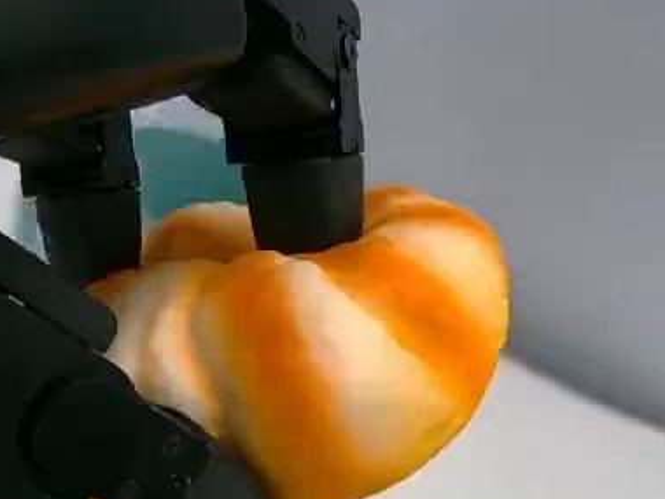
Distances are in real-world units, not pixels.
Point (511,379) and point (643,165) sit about 0.135 m from each other.
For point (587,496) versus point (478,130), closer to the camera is point (587,496).
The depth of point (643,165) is 0.386 m.
